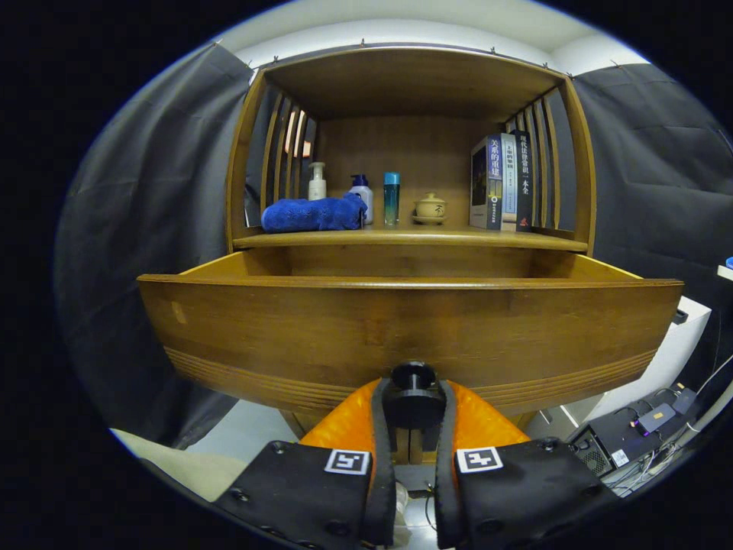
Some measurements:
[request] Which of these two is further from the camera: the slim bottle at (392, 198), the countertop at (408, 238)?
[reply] The slim bottle.
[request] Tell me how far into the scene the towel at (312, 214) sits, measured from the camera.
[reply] 37.8 cm.
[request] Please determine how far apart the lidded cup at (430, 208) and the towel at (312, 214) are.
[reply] 28.8 cm.
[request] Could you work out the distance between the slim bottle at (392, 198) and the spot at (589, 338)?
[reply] 51.5 cm.
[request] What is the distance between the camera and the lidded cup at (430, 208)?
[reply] 54.0 cm.
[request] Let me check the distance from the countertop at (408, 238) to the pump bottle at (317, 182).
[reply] 37.7 cm.
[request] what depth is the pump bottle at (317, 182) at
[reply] 56.2 cm.
